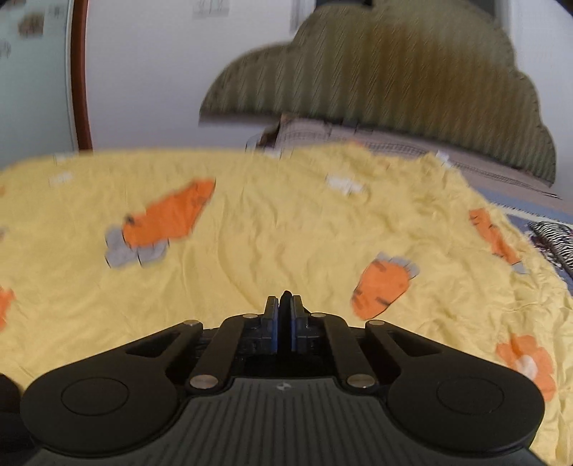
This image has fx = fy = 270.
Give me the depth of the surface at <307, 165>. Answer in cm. 48.9
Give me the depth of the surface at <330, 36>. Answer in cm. 84.7
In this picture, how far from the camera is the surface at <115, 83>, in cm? 99.1
